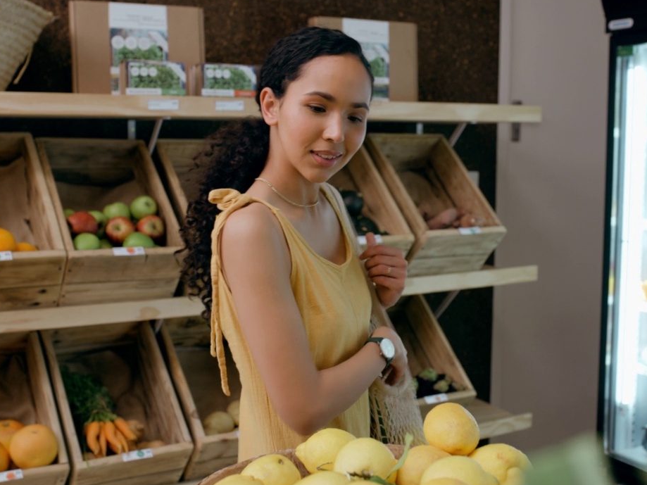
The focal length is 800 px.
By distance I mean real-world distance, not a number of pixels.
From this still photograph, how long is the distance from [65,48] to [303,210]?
5.76 feet

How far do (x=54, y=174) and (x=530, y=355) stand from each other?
2456 mm

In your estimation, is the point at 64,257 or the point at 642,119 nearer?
the point at 64,257

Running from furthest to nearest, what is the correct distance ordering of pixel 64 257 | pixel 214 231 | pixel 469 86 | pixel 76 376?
pixel 469 86 → pixel 76 376 → pixel 64 257 → pixel 214 231

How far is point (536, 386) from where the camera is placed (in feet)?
13.2

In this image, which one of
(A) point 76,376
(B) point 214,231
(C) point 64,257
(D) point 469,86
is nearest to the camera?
(B) point 214,231

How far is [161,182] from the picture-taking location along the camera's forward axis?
2.77 meters

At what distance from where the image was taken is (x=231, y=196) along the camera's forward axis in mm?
1417

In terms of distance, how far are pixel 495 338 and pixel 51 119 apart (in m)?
2.37

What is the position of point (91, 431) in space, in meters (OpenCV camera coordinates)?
(-0.71, 0.58, 2.47)

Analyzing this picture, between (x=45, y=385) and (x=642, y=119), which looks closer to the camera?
(x=45, y=385)

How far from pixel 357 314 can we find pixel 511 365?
2.78 meters

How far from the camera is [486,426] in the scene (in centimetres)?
311

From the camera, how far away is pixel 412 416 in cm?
162

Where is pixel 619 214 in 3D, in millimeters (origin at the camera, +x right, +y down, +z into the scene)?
(1109, -105, 2958)

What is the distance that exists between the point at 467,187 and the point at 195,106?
3.92 ft

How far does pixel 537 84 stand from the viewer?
12.6 ft

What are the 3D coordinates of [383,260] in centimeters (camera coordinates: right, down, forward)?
(12, 4, 164)

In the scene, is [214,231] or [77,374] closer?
[214,231]

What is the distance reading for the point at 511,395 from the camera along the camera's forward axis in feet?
13.5

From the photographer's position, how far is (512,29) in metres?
3.86

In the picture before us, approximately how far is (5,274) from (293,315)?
4.20 ft

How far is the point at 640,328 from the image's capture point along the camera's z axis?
3155mm
